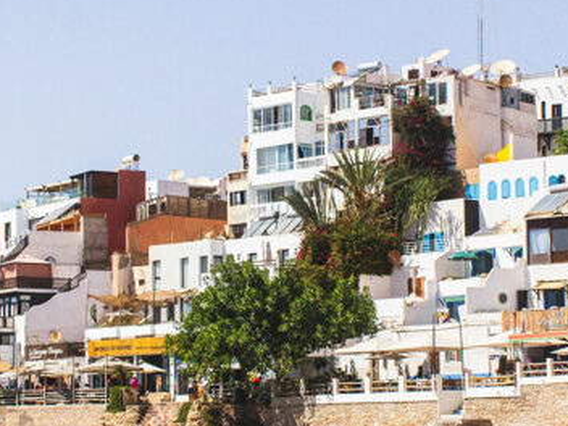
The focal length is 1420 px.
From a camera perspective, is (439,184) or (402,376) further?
(439,184)

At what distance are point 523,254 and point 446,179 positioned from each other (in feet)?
36.2

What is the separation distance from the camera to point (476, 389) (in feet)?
162

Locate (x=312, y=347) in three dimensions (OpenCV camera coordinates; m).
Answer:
(1.19, 5.68, 59.47)

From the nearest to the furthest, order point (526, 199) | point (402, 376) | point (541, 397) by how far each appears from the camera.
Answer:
point (541, 397) < point (402, 376) < point (526, 199)

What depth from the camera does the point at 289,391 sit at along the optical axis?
59574 mm

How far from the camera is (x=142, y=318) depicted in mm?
76959

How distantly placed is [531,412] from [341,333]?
1470 centimetres

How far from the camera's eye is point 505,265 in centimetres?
6295

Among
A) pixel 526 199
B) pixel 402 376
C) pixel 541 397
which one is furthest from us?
pixel 526 199

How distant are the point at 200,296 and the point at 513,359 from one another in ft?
44.7

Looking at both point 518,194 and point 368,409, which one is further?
point 518,194

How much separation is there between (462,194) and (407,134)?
5.20 meters

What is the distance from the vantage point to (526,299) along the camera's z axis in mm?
59794

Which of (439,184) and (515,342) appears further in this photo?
(439,184)

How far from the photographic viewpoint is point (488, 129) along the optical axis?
260 ft

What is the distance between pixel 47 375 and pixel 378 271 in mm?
20781

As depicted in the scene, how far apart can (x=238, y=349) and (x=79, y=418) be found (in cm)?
1493

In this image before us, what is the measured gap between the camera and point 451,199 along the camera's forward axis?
237ft

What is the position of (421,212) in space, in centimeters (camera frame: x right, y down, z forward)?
(683, -3, 6997)

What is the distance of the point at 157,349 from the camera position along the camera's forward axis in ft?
236

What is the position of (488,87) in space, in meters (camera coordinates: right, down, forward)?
(11.48, -7.01, 79.86)

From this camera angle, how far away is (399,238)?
2778 inches
